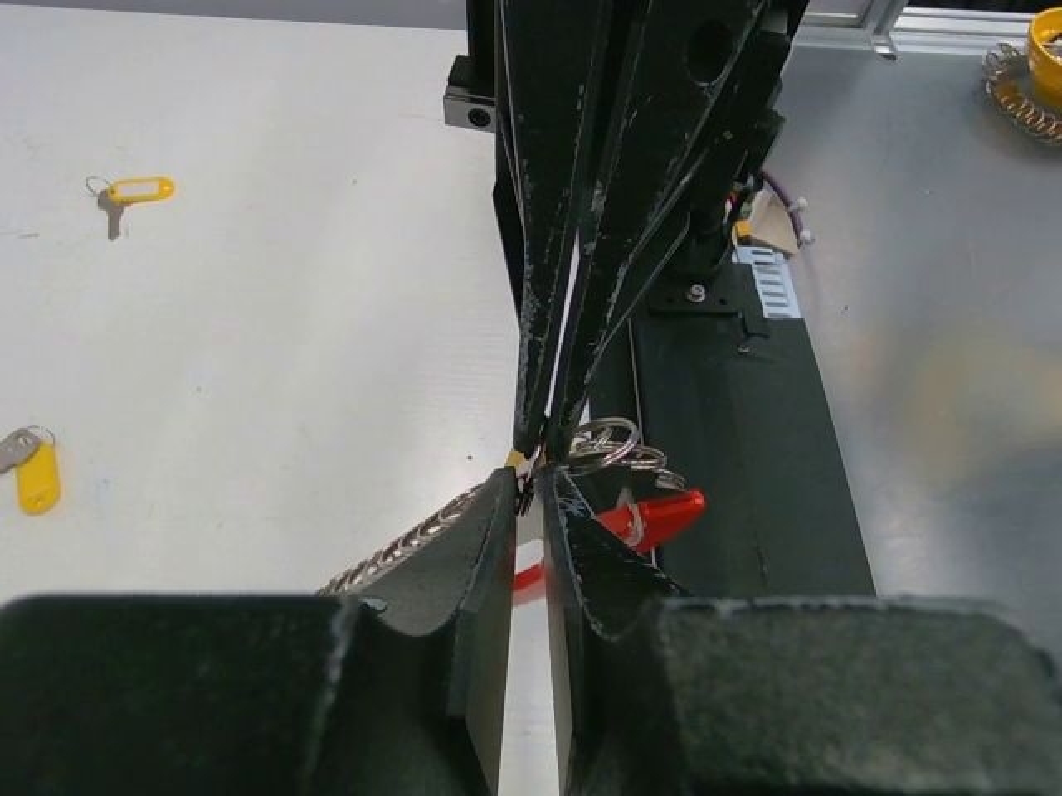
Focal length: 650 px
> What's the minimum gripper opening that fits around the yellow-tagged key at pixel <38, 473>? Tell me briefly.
Probably around 2.3 centimeters.
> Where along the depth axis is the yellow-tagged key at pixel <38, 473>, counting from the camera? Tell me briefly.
Depth: 38.8 centimeters.
